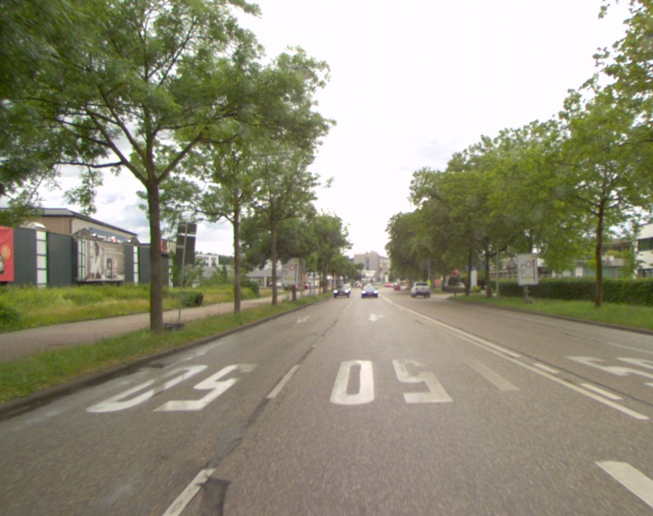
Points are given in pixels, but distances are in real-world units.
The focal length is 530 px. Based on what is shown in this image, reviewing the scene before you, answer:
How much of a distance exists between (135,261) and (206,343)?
131 feet

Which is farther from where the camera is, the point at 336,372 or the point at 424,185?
the point at 424,185

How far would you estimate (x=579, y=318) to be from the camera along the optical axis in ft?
75.4

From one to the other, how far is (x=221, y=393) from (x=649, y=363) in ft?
27.7

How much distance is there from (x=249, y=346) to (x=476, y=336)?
6.70 metres

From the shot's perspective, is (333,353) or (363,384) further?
(333,353)

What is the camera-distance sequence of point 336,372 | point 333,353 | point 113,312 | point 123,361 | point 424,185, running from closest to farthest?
1. point 336,372
2. point 123,361
3. point 333,353
4. point 113,312
5. point 424,185

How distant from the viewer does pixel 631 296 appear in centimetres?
2977

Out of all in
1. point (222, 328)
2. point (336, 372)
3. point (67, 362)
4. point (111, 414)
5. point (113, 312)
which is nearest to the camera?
point (111, 414)

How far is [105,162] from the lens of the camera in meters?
14.8

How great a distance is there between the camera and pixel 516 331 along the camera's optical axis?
17650 millimetres

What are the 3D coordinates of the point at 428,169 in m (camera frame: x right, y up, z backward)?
(9.25, 7.77, -47.15)

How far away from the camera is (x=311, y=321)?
2396cm

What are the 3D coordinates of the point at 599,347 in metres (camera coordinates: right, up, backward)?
(7.11, -2.30, -13.14)

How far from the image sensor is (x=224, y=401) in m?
8.01

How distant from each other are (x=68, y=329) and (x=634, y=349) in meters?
17.5

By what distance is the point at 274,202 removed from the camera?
107 ft

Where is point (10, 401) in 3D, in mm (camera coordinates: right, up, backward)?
(-4347, -2025, -7699)

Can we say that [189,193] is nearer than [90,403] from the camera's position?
No

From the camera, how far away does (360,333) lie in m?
17.4

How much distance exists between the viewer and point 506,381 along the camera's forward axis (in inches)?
336

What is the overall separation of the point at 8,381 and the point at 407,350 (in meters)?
8.07

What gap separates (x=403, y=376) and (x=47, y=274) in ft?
115
